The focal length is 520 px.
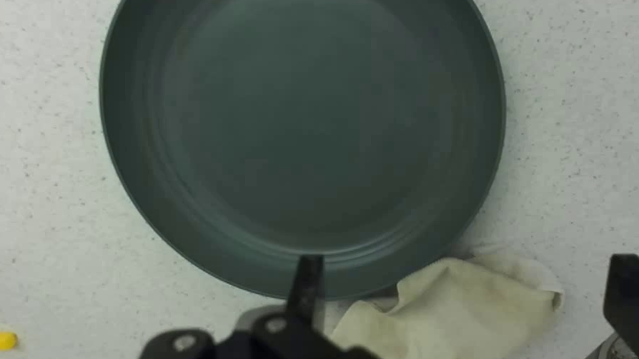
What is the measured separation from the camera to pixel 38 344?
45.3 centimetres

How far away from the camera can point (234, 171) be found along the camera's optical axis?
0.372 meters

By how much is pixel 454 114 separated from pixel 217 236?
7.29 inches

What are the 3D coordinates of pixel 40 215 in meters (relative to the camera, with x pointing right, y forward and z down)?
(-0.208, 0.411, 0.028)

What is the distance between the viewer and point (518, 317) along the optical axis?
0.349 metres

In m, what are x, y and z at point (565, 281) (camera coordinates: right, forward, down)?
(0.187, 0.381, 0.077)

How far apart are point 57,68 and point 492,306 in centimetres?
33.7

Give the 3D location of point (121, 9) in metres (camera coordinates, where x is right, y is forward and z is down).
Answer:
(-0.112, 0.315, -0.097)

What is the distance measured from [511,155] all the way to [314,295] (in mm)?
262

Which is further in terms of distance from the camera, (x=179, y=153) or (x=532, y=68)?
(x=179, y=153)

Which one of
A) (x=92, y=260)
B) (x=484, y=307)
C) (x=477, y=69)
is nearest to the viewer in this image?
(x=477, y=69)

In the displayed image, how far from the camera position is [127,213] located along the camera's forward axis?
0.402 meters

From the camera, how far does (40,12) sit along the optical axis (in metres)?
0.360

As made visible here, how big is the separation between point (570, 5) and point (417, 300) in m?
0.216

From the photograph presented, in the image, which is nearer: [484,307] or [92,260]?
[484,307]

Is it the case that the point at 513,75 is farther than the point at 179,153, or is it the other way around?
the point at 179,153

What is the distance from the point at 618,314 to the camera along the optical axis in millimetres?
145

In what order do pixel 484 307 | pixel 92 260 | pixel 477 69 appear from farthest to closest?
pixel 92 260 > pixel 484 307 > pixel 477 69

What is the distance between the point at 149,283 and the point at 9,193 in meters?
0.120

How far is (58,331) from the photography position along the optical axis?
0.446 metres

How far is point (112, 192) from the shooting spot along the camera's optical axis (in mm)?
397

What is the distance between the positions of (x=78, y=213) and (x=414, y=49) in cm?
27.3

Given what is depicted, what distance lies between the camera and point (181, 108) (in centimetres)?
36.0
